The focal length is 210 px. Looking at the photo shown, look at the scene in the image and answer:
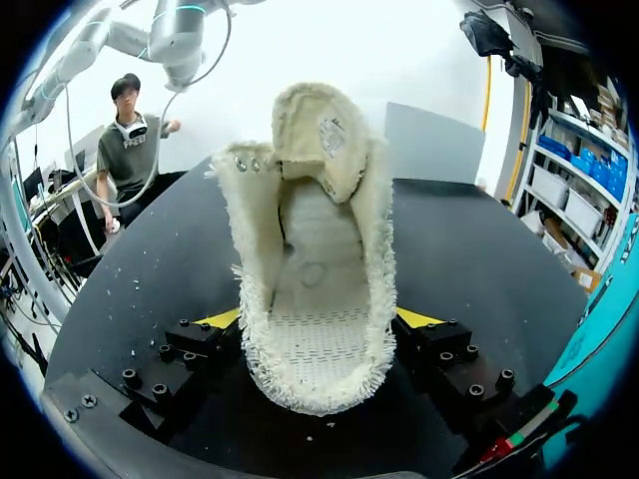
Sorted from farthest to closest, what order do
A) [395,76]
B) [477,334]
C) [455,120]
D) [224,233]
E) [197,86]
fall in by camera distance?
1. [395,76]
2. [197,86]
3. [455,120]
4. [224,233]
5. [477,334]

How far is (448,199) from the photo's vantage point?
31.4 centimetres

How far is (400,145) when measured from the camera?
33.4 cm

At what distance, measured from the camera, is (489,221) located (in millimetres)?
261

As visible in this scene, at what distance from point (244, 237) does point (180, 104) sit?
5.594 ft

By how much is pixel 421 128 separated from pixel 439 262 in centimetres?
27.4

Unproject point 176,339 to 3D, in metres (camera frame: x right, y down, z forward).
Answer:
(-0.055, 0.039, 0.060)

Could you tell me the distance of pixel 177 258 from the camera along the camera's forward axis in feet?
0.544

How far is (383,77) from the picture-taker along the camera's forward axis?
1.209 m

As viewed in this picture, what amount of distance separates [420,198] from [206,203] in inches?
12.58

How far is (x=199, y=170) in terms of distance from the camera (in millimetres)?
399

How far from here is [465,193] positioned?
1.146ft

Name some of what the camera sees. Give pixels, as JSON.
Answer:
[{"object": "shoe", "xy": [315, 290]}]

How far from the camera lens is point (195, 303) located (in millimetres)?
129

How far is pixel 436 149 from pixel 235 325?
434 millimetres

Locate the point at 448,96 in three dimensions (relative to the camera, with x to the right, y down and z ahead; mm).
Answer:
(1131, -1251, 1297)

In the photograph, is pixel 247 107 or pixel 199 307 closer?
pixel 199 307

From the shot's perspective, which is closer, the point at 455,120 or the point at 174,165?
the point at 455,120
